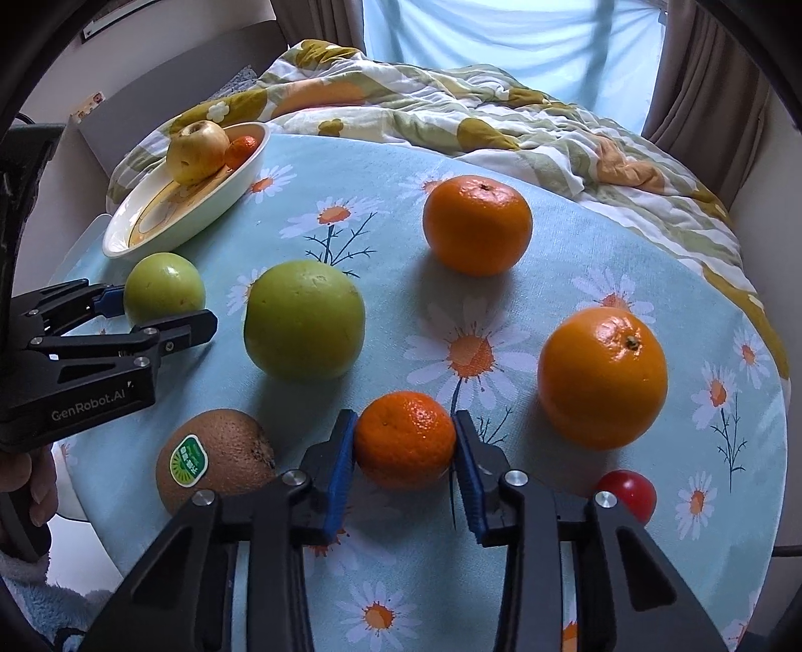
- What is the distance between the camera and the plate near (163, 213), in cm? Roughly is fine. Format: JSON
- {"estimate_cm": 22}
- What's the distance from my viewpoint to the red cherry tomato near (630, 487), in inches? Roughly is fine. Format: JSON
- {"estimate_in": 3}
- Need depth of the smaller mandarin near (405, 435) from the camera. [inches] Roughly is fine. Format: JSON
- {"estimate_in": 4}
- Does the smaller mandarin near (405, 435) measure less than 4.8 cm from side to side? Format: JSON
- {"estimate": true}
